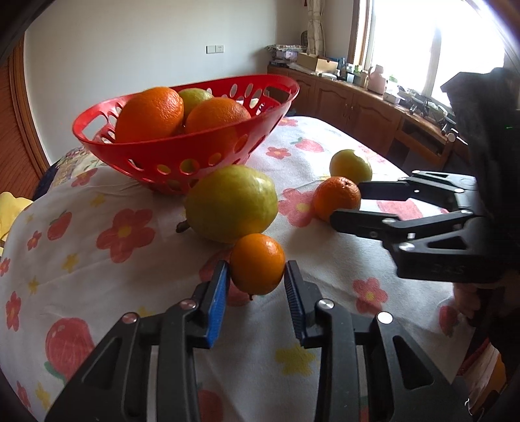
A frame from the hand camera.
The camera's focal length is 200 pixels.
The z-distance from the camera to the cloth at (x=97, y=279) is 0.12 metres.
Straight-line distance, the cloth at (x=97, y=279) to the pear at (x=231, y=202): 0.14 metres.
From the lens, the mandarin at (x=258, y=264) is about 0.11 metres away.
